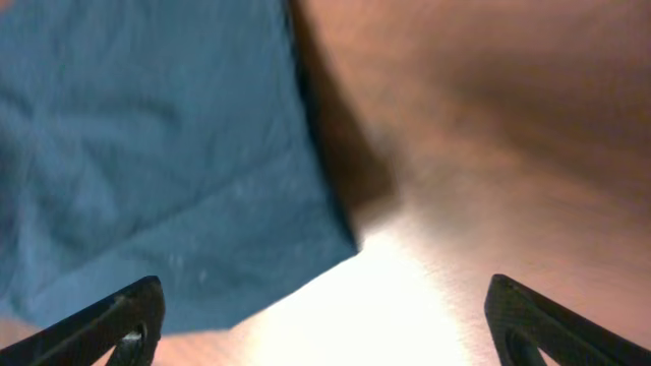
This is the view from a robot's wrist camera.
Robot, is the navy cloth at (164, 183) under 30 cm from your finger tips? Yep.
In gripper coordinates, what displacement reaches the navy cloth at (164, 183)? Left: 10.9 cm / down: 2.3 cm / forward: 13.1 cm.
